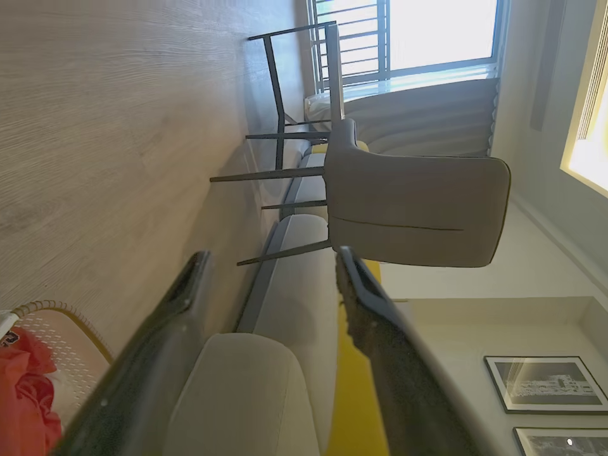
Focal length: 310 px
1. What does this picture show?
It is a sideways view of a living room with a wooden floor, a grey chair, a long sofa with yellow on it, a window with a curtain, framed pictures on the wall and a basket holding something red, seen past two dark gripper fingers.
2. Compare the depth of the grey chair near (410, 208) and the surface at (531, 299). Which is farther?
surface at (531, 299)
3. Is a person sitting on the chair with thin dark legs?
No, nobody is sitting on that chair.
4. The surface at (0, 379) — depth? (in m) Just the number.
0.32
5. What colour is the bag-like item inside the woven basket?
Red
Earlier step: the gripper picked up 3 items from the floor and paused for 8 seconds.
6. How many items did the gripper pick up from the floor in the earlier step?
The gripper picked up 3 items from the floor.
